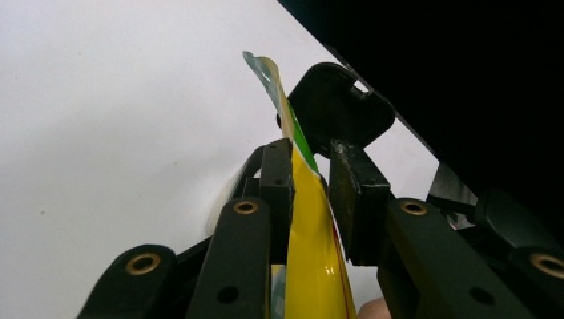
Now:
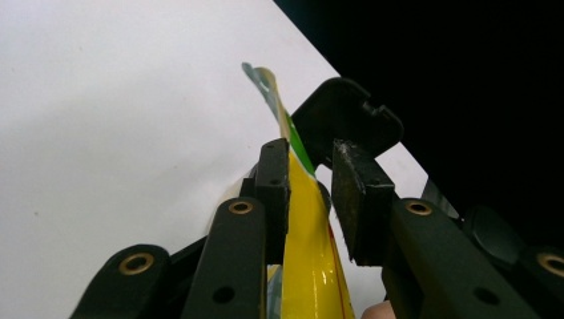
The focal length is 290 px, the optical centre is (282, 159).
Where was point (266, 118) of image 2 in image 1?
[265, 111]
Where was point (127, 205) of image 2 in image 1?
[128, 202]
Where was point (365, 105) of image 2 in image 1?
[353, 89]
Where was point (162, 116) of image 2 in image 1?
[161, 114]
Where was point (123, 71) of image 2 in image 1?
[121, 72]
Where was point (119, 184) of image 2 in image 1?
[120, 182]
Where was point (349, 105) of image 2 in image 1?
[337, 90]
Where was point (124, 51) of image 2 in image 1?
[121, 53]
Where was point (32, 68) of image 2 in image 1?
[34, 75]
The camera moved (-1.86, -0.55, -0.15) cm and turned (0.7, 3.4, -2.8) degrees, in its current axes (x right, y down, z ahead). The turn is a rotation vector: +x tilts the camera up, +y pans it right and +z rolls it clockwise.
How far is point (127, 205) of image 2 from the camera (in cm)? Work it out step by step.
Same point in image 1: (128, 202)
Lens distortion: small
Corrected for the turn = (128, 202) rotated by (-0.7, -3.4, 2.8) degrees = (103, 199)
Shift in x = 103 - 127 = -24 px
Pixels from centre = 103 - 282 = -179 px
Depth = (focal length * move right - pixels from centre * move ahead) / shift = (290 * (-1.86) - (-179) * (-0.15)) / (-24) = (-539.4 - 26.85) / (-24) = -566.25 / (-24) = 23.6 cm
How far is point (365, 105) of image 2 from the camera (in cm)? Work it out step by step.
Same point in image 1: (353, 89)
Lens distortion: small
Corrected for the turn = (353, 89) rotated by (-0.7, -3.4, 2.8) degrees = (338, 97)
Shift in x = 338 - 365 = -27 px
Pixels from centre = 338 - 282 = 56 px
Depth = (focal length * move right - pixels from centre * move ahead) / shift = (290 * (-1.86) - 56 * (-0.15)) / (-27) = (-539.4 - (-8.4)) / (-27) = -531 / (-27) = 19.7 cm
